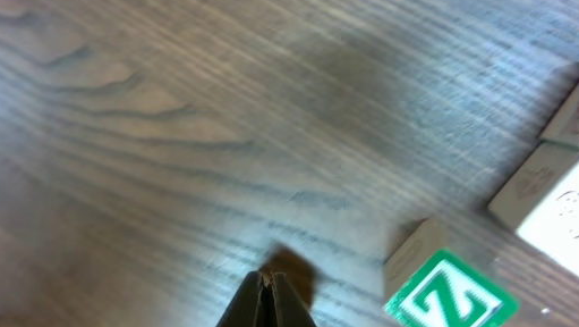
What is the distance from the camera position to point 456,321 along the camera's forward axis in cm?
11.5

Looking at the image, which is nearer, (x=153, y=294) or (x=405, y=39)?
(x=405, y=39)

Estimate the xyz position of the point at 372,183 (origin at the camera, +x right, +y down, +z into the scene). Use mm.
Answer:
(33, 8, 152)

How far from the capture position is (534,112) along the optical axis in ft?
0.445

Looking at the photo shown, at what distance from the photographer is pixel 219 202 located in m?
0.168

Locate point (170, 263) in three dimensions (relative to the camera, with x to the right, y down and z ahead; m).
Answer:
(-0.059, 0.050, 0.180)

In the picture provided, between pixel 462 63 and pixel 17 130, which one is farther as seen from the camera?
pixel 17 130

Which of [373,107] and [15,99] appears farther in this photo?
[15,99]

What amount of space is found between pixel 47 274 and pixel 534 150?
24.4 cm

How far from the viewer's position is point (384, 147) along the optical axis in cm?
14.9

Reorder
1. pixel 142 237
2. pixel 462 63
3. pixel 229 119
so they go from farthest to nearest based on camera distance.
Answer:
pixel 142 237 > pixel 229 119 > pixel 462 63

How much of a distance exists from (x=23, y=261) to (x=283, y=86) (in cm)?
18.3

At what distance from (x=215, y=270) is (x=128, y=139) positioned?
0.251 feet

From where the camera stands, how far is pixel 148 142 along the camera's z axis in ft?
0.563

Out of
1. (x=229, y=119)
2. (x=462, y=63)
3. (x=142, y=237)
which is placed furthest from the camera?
(x=142, y=237)

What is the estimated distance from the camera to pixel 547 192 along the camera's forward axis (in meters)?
0.112

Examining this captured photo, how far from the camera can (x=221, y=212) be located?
0.169 metres

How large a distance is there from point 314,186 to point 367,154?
0.084ft

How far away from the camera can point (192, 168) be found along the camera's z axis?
0.169 metres

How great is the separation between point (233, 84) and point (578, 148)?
12.1 centimetres

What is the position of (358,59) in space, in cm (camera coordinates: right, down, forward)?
(2.7, -4.1, 14.5)

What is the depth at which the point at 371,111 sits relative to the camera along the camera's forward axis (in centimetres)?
14.8
